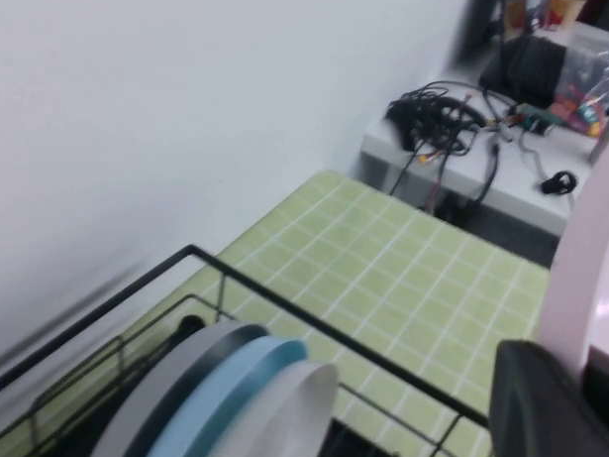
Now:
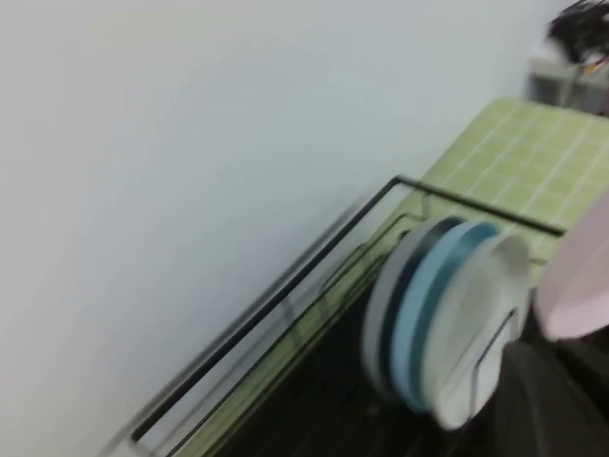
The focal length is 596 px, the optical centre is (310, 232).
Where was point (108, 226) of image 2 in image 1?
out of view
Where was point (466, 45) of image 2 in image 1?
[304, 104]
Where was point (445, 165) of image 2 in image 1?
[257, 233]
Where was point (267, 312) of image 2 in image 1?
out of view
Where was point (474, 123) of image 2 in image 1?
[297, 192]
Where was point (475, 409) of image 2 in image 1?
out of view
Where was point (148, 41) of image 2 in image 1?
out of view
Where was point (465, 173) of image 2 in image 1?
[278, 249]
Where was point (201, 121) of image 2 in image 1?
out of view
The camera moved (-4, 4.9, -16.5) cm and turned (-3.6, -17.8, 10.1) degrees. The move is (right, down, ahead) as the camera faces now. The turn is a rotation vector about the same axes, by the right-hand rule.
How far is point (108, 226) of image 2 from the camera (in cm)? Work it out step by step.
Same point in image 1: out of view, so can't triangulate
Estimated depth ≈ 43.3 cm
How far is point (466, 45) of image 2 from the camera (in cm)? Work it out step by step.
Same point in image 1: (304, 104)
Lens distortion: small
Without the rotation = (304, 104) rotated by (3.6, 17.8, -10.1) degrees = (467, 44)
Shift in x = 467 − 466 = 1 px, too small to triangulate
Estimated depth ≈ 82.8 cm
